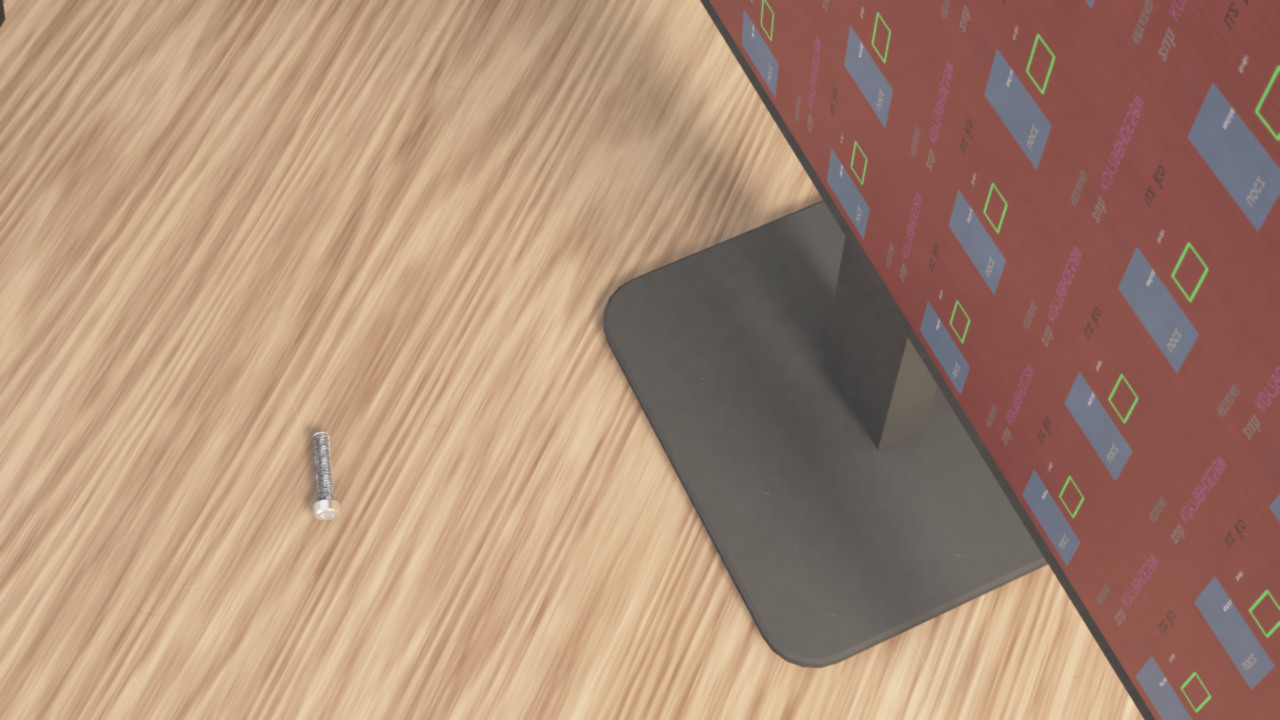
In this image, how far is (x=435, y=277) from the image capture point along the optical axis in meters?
0.900

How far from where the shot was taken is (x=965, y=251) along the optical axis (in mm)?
620

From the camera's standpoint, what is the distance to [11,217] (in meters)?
0.919

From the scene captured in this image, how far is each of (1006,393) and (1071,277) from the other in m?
0.095

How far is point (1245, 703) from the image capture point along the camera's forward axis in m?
0.553

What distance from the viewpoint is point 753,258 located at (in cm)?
89.1

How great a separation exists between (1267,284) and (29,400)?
2.056ft

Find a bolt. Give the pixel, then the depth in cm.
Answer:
(324,479), 83.8 cm

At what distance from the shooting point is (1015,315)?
601mm

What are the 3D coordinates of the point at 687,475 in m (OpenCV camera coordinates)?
(0.023, 0.055, 0.837)

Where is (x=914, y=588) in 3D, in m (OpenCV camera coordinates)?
(0.126, 0.105, 0.809)

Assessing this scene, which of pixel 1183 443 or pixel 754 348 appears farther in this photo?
pixel 754 348

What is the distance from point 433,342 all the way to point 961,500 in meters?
0.271

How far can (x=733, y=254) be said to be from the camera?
35.15 inches

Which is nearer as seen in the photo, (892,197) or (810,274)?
(892,197)

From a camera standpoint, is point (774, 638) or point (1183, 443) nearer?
point (1183, 443)

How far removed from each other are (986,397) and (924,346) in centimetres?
4.8

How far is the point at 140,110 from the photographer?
0.950 meters
